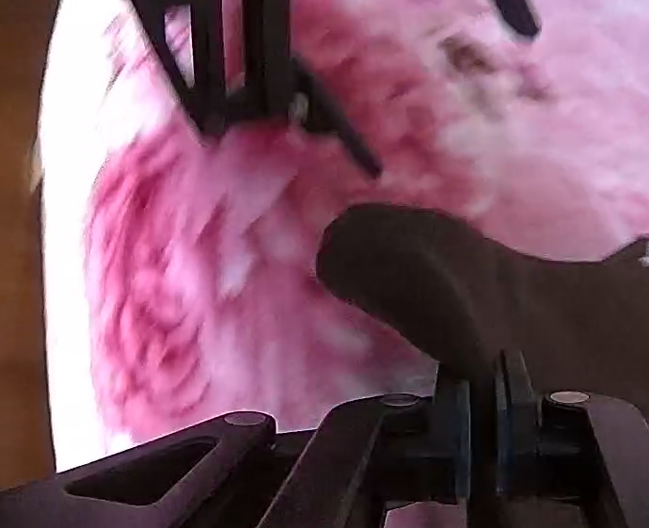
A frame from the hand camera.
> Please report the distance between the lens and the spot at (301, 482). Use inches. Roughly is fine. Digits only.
3
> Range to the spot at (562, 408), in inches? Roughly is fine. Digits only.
4
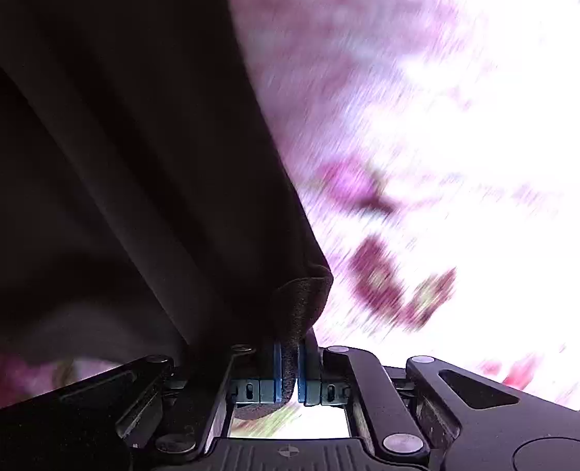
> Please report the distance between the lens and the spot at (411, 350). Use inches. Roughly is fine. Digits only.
10
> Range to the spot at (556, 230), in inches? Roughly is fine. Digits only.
11
